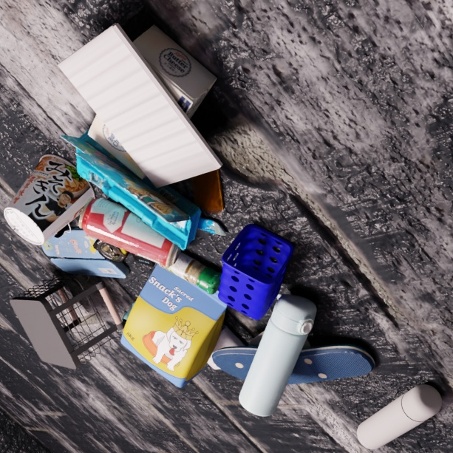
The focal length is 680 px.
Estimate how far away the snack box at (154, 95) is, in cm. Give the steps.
Edges: (156, 27), (156, 186)
Actual size parallel to the image plane ~ 21.1 cm
Size in pixels = 186 - 27 = 159 px
Depth = focal length * actual size / size in pixels = 680 * 21.1 / 159 = 90.2 cm
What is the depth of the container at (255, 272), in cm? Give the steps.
Edges: (271, 232), (233, 309)
Actual size parallel to the image plane ~ 13.0 cm
Size in pixels = sqrt((271 - 233)**2 + (309 - 232)**2) = 86 px
Depth = focal length * actual size / size in pixels = 680 * 13.0 / 86 = 102.8 cm
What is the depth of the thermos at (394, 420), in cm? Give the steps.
Edges: (360, 443), (439, 392)
Actual size parallel to the image plane ~ 15.8 cm
Size in pixels = sqrt((439 - 360)**2 + (443 - 392)**2) = 94 px
Depth = focal length * actual size / size in pixels = 680 * 15.8 / 94 = 114.3 cm
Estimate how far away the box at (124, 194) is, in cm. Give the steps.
Edges: (62, 137), (196, 232)
Actual size parallel to the image plane ~ 24.7 cm
Size in pixels = sqrt((196 - 62)**2 + (232 - 137)**2) = 164 px
Depth = focal length * actual size / size in pixels = 680 * 24.7 / 164 = 102.4 cm
